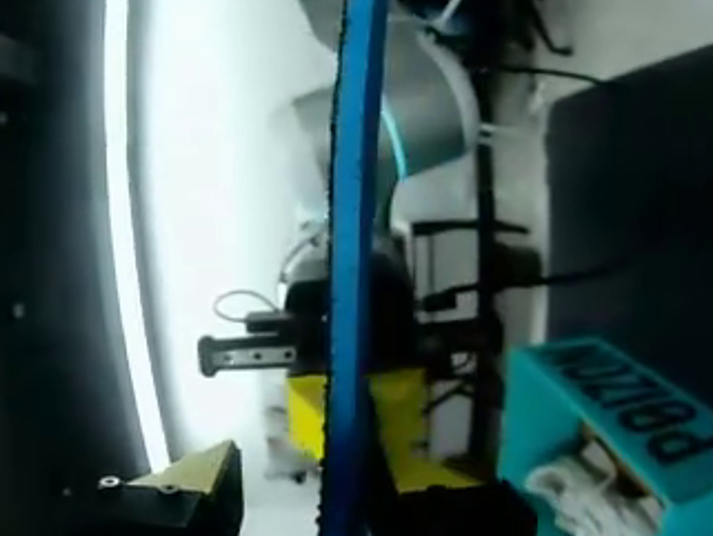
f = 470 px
[request] Tell me how far into the scene the spot at 500,43 sits, measured from the camera. Answer in meters. Number only.
[reply] 2.57
[request] Report the depth value at the spot at 700,219. Answer in meters. Number only.
[reply] 0.43
[request] Say the depth of the spot at 227,234. Answer in meters. Number only.
[reply] 3.07
[request] From this vantage point, how far off is the spot at 511,479 (meters)? Number only.
[reply] 0.70
[request] Tell me the distance from the viewpoint to the spot at 687,432. Answer in meters. Number only.
[reply] 0.37
[request] Report the point-to-point distance between the spot at 227,234 and the spot at 136,18. Answer in meters. Number only.
[reply] 1.74
[request] What's the depth of the spot at 136,18 in this frame (meters)? Number only.
[reply] 2.75
[request] How distant is the spot at 500,43 from the spot at 687,432 (meters)? Number only.
[reply] 2.74
